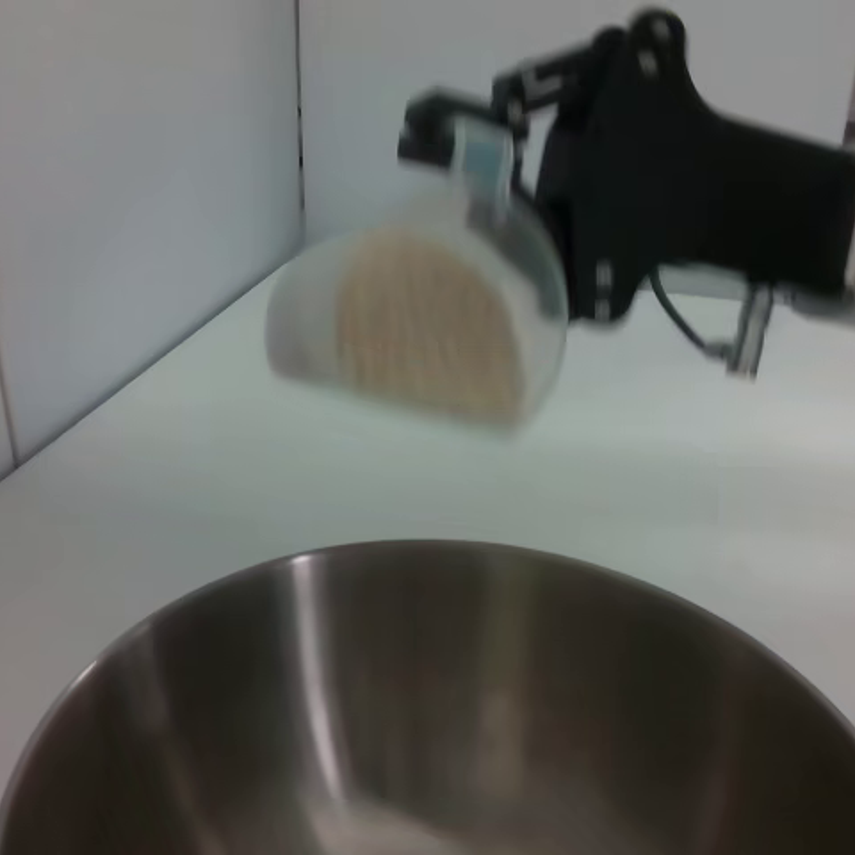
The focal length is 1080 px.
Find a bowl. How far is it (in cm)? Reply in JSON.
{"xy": [369, 699], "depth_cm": 36.6}
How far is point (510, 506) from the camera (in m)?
0.547
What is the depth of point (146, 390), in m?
0.682
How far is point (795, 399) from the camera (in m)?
0.636
